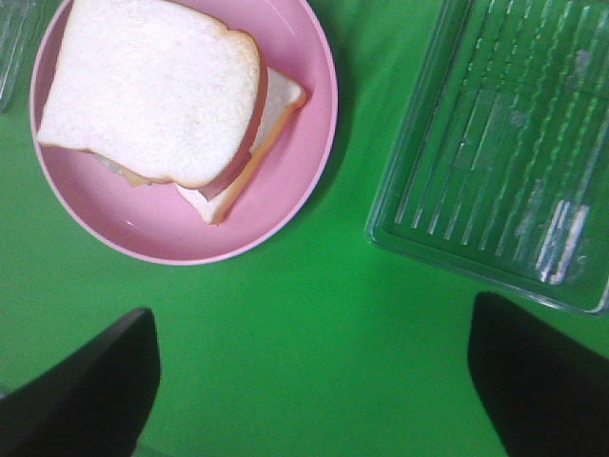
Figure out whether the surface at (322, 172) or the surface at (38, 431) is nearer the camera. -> the surface at (38, 431)
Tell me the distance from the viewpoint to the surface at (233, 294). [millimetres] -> 336 mm
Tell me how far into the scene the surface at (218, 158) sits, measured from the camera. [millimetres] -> 276 mm
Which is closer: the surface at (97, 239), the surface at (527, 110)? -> the surface at (527, 110)
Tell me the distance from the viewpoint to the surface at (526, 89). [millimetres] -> 301 mm
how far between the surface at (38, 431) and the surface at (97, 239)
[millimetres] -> 307 mm
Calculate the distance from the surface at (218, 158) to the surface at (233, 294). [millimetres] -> 108 mm
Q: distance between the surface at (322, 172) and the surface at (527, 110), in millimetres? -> 135 mm
